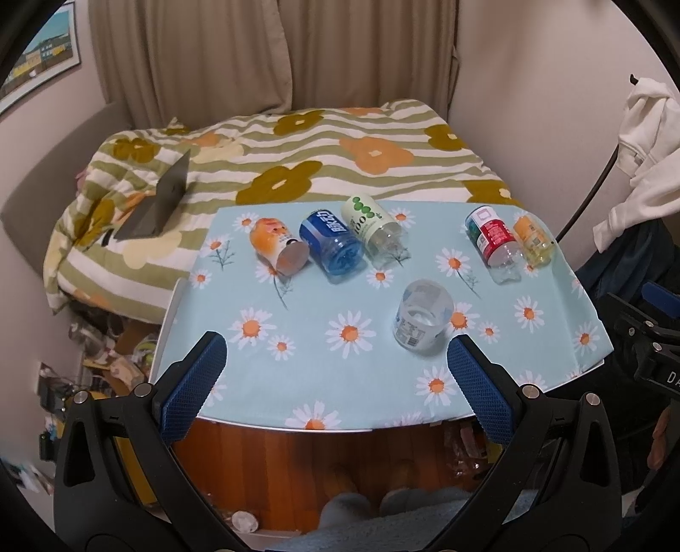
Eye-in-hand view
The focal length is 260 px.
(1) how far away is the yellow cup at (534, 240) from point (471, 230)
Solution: approximately 12.5 cm
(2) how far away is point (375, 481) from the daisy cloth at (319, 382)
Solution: approximately 80.7 cm
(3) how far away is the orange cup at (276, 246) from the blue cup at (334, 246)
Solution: approximately 8.0 cm
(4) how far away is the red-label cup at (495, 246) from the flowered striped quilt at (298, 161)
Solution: approximately 76.2 cm
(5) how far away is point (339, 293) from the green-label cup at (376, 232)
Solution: approximately 10.3 cm
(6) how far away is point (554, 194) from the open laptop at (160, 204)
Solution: approximately 136.1 cm
